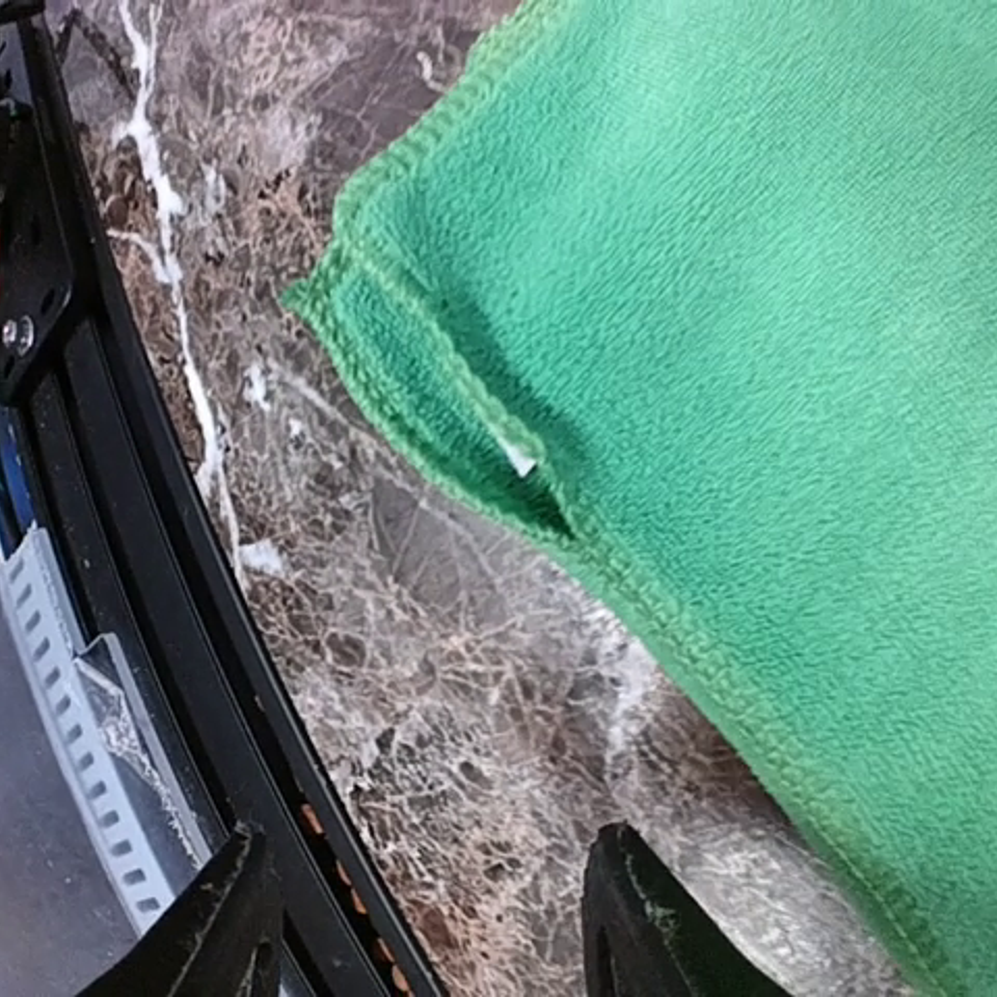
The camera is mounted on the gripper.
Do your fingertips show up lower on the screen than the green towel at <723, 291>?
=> yes
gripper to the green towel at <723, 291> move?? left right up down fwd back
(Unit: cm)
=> right 4.1 cm / up 7.4 cm / forward 3.5 cm
